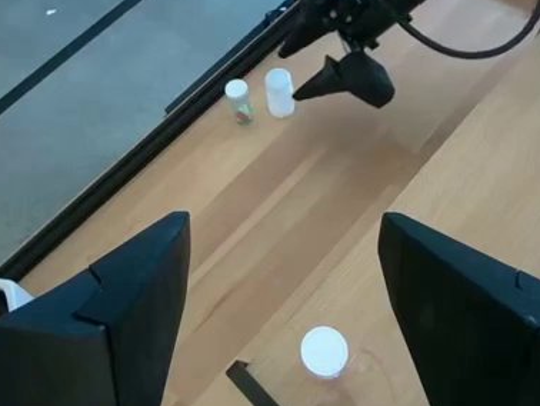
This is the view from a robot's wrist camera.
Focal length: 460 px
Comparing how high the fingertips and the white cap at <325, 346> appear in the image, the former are higher.
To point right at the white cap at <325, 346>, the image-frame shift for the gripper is down.
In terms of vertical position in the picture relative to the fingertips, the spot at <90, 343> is further down.
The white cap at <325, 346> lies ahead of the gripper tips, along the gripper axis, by 4 inches.
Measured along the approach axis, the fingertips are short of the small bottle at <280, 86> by 17 inches.
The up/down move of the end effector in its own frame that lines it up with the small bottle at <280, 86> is 2 inches down.
